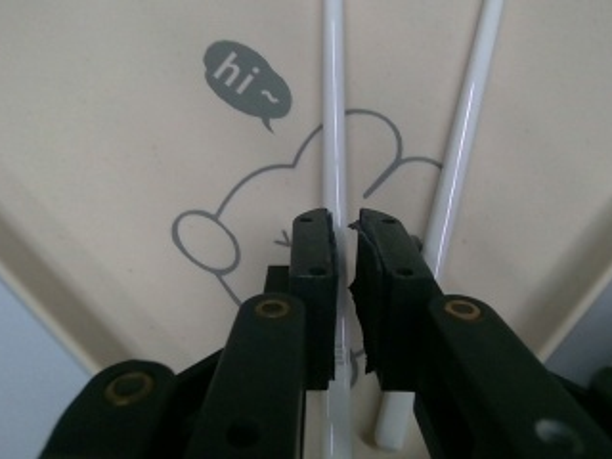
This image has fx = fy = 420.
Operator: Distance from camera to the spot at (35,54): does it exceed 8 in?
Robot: nope
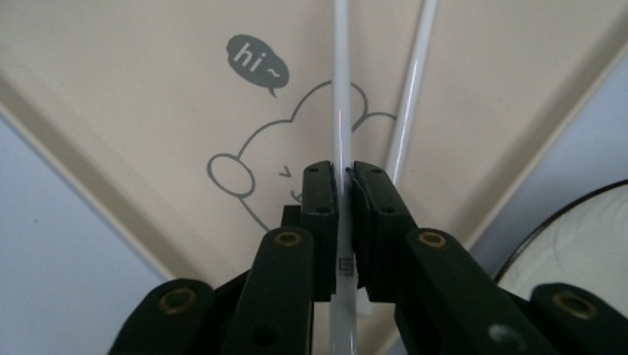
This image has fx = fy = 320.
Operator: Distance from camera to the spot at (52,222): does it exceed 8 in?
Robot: nope
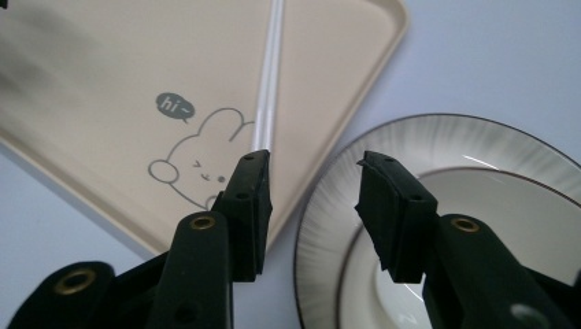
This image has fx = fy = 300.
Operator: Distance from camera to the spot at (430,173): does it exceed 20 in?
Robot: nope
